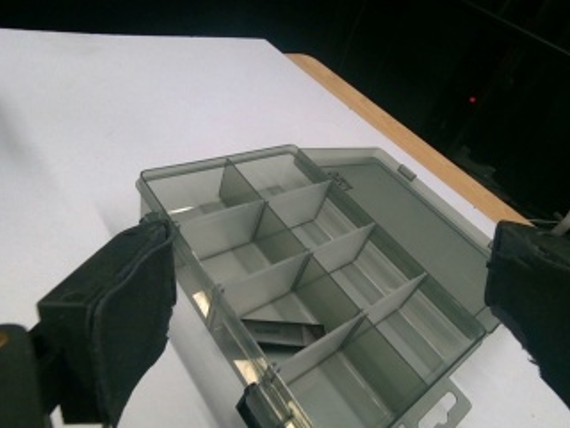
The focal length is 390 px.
> Estimate the camera's range to the spot at [494, 214]. [centimetres] Roughly is fine. Leave out the unit.
43
> Seen from the camera, which is farther off, the spot at [512, 36] or the spot at [561, 118]?
spot at [561, 118]
> Depth comparison between the spot at [515, 57] and the spot at [383, 81]: which is farther?
spot at [383, 81]
> Report the depth value at the spot at [179, 129]. [centimetres] Roughly is fine. Leave out the unit.
36
